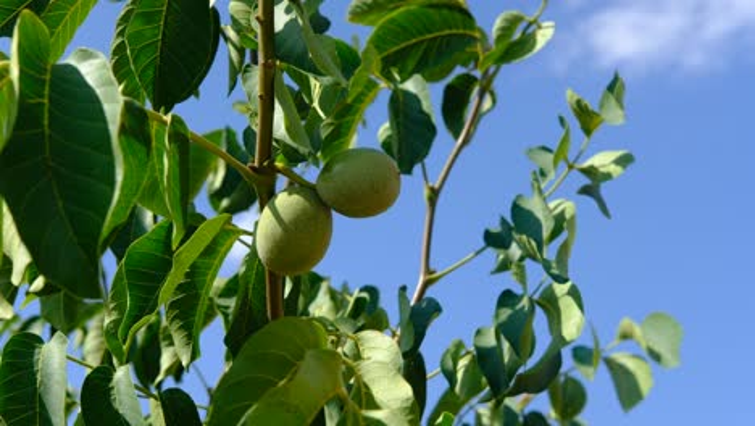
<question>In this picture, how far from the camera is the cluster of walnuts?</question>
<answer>89.5cm</answer>
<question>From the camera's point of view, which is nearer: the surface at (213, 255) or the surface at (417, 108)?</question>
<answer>the surface at (213, 255)</answer>
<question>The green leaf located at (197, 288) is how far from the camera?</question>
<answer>94.5cm</answer>
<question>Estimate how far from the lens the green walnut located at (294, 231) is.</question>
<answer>88.0cm</answer>
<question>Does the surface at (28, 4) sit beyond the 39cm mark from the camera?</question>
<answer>yes</answer>
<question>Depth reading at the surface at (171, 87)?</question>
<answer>87.8cm</answer>
